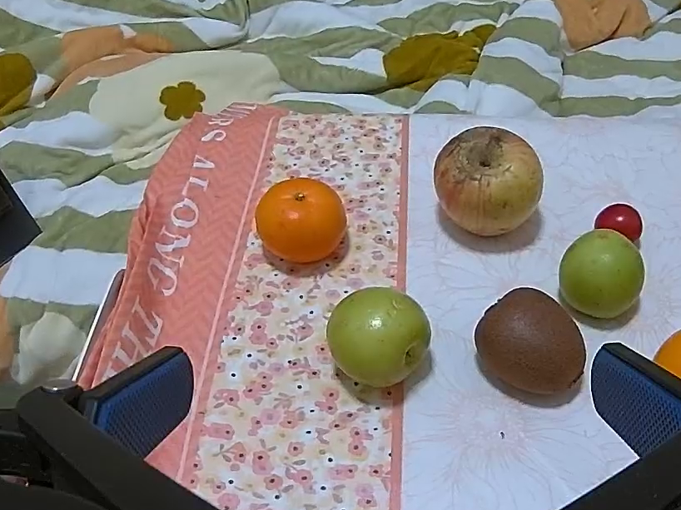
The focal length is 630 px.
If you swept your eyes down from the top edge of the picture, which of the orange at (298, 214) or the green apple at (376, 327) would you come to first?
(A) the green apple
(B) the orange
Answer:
(B) the orange
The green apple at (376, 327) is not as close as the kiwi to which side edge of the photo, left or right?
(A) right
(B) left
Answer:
(A) right
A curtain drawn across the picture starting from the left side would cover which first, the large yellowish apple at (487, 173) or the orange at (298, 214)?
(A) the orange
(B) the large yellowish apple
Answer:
(A) the orange
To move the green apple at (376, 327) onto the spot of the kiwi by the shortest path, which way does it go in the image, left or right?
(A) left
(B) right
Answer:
(B) right
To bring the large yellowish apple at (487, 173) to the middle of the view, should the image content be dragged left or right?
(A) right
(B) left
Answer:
(B) left
